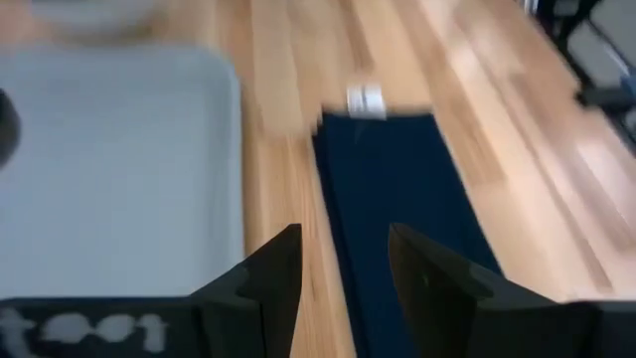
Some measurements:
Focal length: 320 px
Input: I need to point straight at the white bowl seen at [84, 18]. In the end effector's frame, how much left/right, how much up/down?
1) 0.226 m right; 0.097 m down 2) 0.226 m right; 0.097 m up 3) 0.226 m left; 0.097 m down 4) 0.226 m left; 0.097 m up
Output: 4
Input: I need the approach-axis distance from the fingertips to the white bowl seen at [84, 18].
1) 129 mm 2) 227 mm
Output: 2
